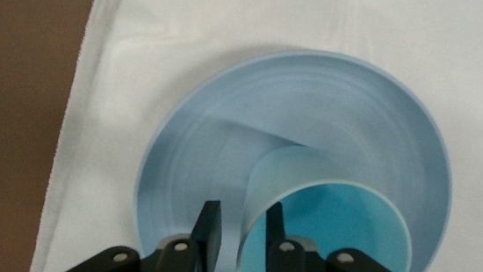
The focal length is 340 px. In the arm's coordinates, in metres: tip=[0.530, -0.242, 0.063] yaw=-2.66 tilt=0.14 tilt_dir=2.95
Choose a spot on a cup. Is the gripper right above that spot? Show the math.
Cup: at (348, 230)
Going straight down, the gripper lands at: (242, 235)
Gap right in the image ≈ 0.061 m
Gap up in the image ≈ -0.015 m
Image right, in the arm's axes = (cos(yaw), sin(yaw)) = (cos(-2.66), sin(-2.66)) = (-0.886, -0.463)
Image up, in the arm's axes = (-sin(yaw), cos(yaw)) = (0.463, -0.886)
Move = gap right × image right + gap up × image up = 0.061 × (-0.886, -0.463) + (-0.015) × (0.463, -0.886) = (-0.061, -0.015) m
Goal = tip + move = (0.530, -0.242) + (-0.061, -0.015) = (0.469, -0.257) m
Length of the move = √((-0.061)² + (-0.015)²) = 0.063 m
Lined up (within 0.02 m)? 0.063 ≥ 0.02, so no
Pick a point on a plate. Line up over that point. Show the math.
Plate: at (331, 102)
Going straight down, the gripper lands at: (242, 235)
Gap right in the image ≈ 0.062 m
Gap up in the image ≈ 0.053 m
Image right, in the arm's axes = (cos(yaw), sin(yaw)) = (cos(-2.66), sin(-2.66)) = (-0.886, -0.463)
Image up, in the arm's axes = (-sin(yaw), cos(yaw)) = (0.463, -0.886)
Move = gap right × image right + gap up × image up = 0.062 × (-0.886, -0.463) + 0.053 × (0.463, -0.886) = (-0.030, -0.076) m
Goal = tip + move = (0.530, -0.242) + (-0.030, -0.076) = (0.500, -0.318) m
Length of the move = √((-0.030)² + (-0.076)²) = 0.082 m
Lined up before the move (within 0.02 m)? 0.082 ≥ 0.02, so no
